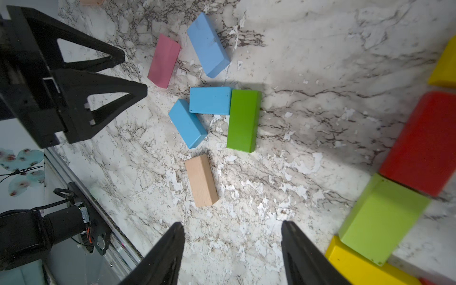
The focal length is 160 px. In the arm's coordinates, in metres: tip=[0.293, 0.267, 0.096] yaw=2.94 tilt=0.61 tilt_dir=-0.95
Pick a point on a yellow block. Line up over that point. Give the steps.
Yellow block: pixel (360, 270)
Going straight down, the gripper lands at: (268, 186)
Offset right in the image ≈ 0.080 m
Offset up in the image ≈ -0.050 m
Image right, in the arm's axes = (cos(yaw), sin(yaw)) = (cos(2.94), sin(2.94)) = (-0.980, 0.200)
Image up, in the arm's axes = (-sin(yaw), cos(yaw)) = (-0.200, -0.980)
Move = offset right × image right + offset up × image up = 0.080 × (-0.980, 0.200) + (-0.050) × (-0.200, -0.980) = (-0.068, 0.065) m
Target = tip + move = (0.293, 0.267) + (-0.068, 0.065) = (0.225, 0.332) m
Distance to move = √((-0.068)² + 0.065²) = 0.094 m
Lined up before the move (within 0.02 m)? 0.094 ≥ 0.02, so no
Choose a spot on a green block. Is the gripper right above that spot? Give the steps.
Green block: pixel (387, 211)
Going straight down, the gripper lands at: (268, 186)
Offset right in the image ≈ 0.094 m
Offset up in the image ≈ 0.001 m
Image right, in the arm's axes = (cos(yaw), sin(yaw)) = (cos(2.94), sin(2.94)) = (-0.980, 0.200)
Image up, in the arm's axes = (-sin(yaw), cos(yaw)) = (-0.200, -0.980)
Move = offset right × image right + offset up × image up = 0.094 × (-0.980, 0.200) + 0.001 × (-0.200, -0.980) = (-0.092, 0.018) m
Target = tip + move = (0.293, 0.267) + (-0.092, 0.018) = (0.201, 0.285) m
Distance to move = √((-0.092)² + 0.018²) = 0.094 m
Lined up (within 0.02 m)? 0.094 ≥ 0.02, so no
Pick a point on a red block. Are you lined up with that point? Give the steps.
Red block: pixel (167, 49)
Going straight down, the gripper lands at: (268, 186)
Offset right in the image ≈ -0.133 m
Offset up in the image ≈ 0.156 m
Image right, in the arm's axes = (cos(yaw), sin(yaw)) = (cos(2.94), sin(2.94)) = (-0.980, 0.200)
Image up, in the arm's axes = (-sin(yaw), cos(yaw)) = (-0.200, -0.980)
Move = offset right × image right + offset up × image up = -0.133 × (-0.980, 0.200) + 0.156 × (-0.200, -0.980) = (0.099, -0.179) m
Target = tip + move = (0.293, 0.267) + (0.099, -0.179) = (0.392, 0.088) m
Distance to move = √(0.099² + (-0.179)²) = 0.205 m
Lined up (within 0.02 m)? 0.205 ≥ 0.02, so no
